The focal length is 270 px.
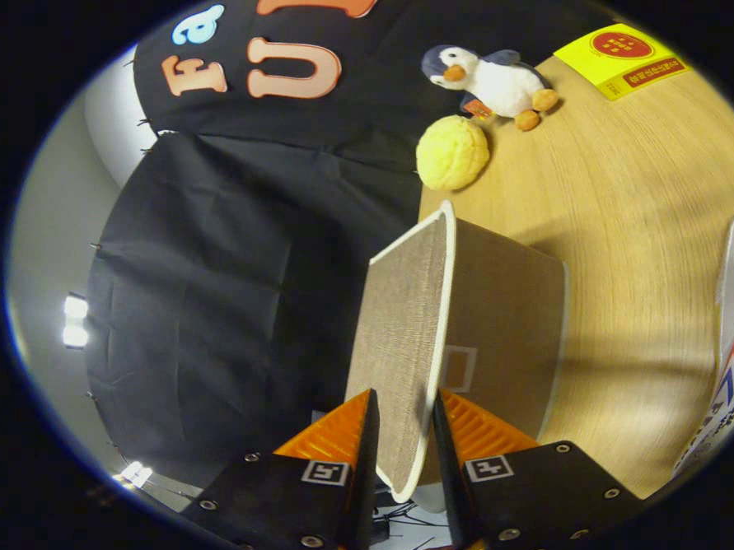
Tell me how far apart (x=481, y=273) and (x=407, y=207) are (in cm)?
86.1

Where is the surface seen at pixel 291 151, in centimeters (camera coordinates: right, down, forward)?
(-30.3, -53.6, 91.1)

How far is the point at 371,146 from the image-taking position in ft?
2.971

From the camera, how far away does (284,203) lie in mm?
947

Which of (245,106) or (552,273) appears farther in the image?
(245,106)

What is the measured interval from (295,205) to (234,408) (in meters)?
0.899

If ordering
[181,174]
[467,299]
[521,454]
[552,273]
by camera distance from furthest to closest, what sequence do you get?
1. [181,174]
2. [552,273]
3. [467,299]
4. [521,454]

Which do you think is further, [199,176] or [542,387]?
[199,176]

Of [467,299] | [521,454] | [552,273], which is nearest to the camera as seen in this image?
[521,454]

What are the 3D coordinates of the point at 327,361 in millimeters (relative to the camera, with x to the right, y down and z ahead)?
(-150, 359, 930)

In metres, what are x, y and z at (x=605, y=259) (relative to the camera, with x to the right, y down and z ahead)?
(0.235, -0.020, 0.191)

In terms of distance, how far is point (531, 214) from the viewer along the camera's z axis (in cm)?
31.2

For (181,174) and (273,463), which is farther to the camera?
(181,174)

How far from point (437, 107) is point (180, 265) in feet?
3.381

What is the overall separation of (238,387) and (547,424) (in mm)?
948

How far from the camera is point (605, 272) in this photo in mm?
191

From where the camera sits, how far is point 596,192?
207 millimetres

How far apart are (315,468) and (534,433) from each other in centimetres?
26.1

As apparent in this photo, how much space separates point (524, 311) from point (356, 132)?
0.926 meters

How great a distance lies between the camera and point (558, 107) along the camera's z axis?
24.8 cm

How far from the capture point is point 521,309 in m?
0.203

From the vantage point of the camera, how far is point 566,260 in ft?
0.800

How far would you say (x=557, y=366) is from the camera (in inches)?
8.46
